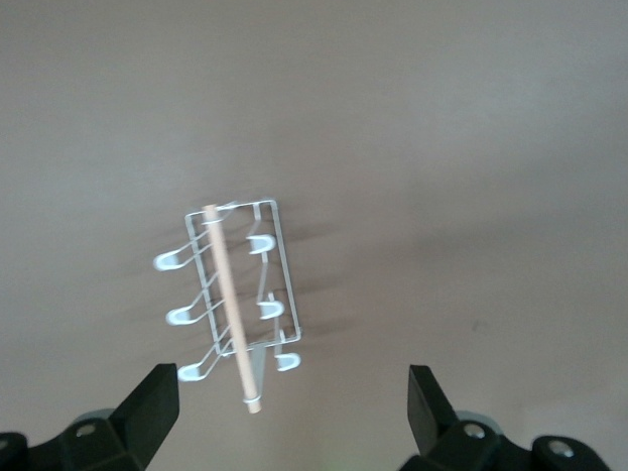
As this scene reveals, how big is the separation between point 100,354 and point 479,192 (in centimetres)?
65.4

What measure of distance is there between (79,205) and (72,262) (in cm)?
8.8

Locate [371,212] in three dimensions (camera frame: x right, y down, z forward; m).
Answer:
(0.090, -0.036, 0.612)

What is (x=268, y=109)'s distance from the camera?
578 millimetres

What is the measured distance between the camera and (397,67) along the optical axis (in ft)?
1.91

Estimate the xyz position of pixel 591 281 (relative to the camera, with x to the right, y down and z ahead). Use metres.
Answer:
(0.477, 0.080, 0.660)

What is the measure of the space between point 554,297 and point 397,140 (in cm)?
38.4

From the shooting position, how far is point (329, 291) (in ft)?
2.06

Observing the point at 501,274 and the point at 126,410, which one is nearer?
the point at 126,410

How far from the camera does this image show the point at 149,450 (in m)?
0.12

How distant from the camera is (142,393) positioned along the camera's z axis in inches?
4.86

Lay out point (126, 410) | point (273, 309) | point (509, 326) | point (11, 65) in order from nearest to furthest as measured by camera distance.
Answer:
1. point (126, 410)
2. point (273, 309)
3. point (11, 65)
4. point (509, 326)

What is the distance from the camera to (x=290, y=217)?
0.60 m

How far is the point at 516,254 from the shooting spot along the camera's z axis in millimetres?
642

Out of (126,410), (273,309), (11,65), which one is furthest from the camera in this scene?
(11,65)

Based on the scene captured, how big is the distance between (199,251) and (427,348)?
16.04 inches

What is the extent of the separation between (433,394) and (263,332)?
0.53 metres

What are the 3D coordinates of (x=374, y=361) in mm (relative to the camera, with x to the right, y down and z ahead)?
(102, 211, 650)

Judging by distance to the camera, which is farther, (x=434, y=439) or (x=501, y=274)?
(x=501, y=274)

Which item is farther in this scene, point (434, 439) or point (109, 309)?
point (109, 309)

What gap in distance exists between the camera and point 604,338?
678mm

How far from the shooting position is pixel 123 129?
0.57m

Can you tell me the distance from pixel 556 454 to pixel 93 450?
11.4cm
